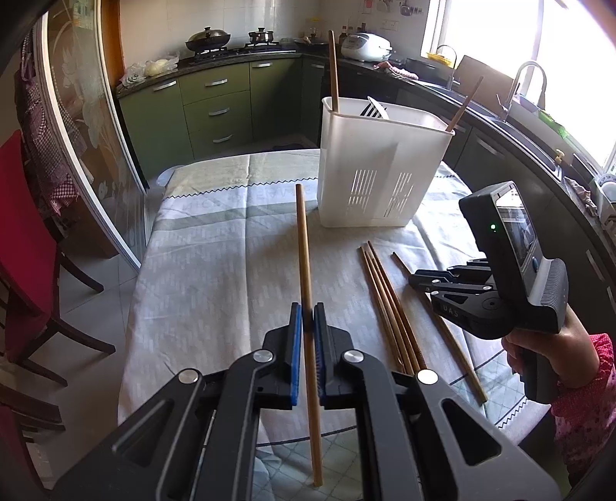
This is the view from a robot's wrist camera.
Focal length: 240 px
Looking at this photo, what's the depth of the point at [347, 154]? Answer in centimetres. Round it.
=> Maybe 22 cm.
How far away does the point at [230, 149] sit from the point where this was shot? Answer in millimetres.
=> I'd say 1608 mm.
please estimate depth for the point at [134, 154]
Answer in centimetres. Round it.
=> Roughly 117 cm.
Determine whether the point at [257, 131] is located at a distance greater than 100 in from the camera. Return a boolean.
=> False
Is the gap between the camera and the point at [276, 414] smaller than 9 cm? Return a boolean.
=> False
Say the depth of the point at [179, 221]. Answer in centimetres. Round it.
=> 31 cm from the camera.
